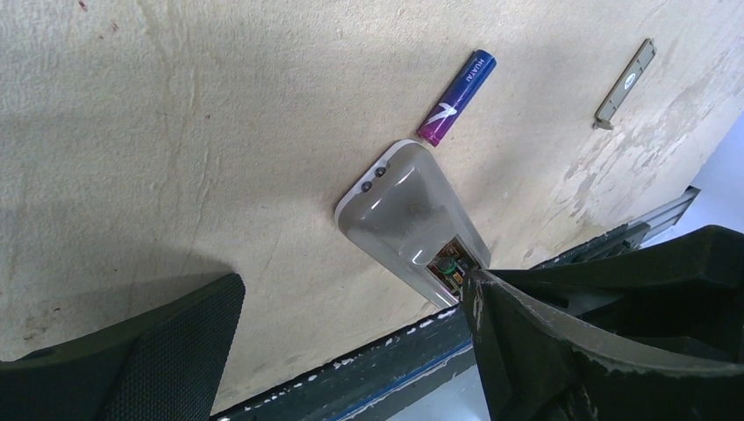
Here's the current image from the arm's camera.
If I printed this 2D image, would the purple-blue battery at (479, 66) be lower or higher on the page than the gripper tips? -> higher
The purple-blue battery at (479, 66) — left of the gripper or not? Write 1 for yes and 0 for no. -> 0
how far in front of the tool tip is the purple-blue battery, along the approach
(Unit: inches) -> 3 inches
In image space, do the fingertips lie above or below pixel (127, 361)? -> above
